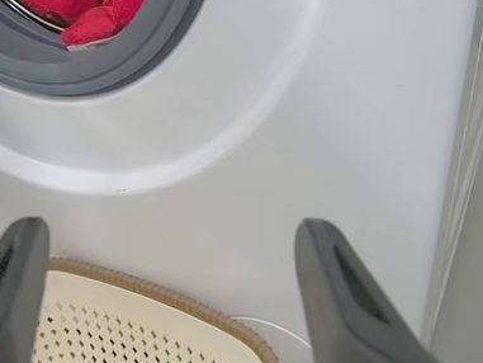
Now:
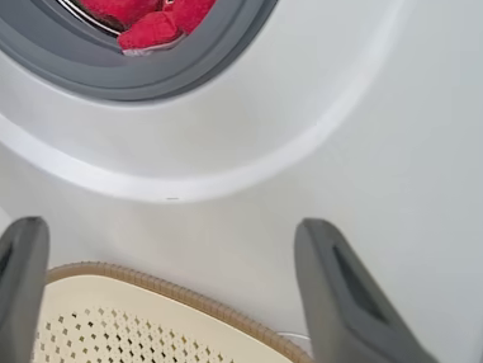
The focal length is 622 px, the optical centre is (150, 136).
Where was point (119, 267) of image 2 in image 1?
[75, 261]
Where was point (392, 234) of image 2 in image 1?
[329, 213]
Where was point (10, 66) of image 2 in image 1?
out of view
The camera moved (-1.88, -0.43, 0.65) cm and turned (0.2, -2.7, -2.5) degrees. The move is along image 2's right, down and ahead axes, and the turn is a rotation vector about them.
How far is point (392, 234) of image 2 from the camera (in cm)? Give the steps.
In image 1: (329, 213)
Lens distortion: small
Corrected for the turn = (329, 213) rotated by (-0.2, 2.7, 2.5) degrees = (358, 225)
Parallax in x = 358 - 392 = -34 px
Pixels from centre = 358 - 150 = 208 px
Depth = (focal length · move right - pixels from centre · move ahead) / parallax = (622 · (-1.88) - 208 · 0.65) / (-34) = (-1169.36 - 135.2) / (-34) = -1304.56 / (-34) = 38.4 cm
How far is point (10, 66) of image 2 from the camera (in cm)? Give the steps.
In image 1: out of view, so can't triangulate
Estimated depth ≈ 53.0 cm
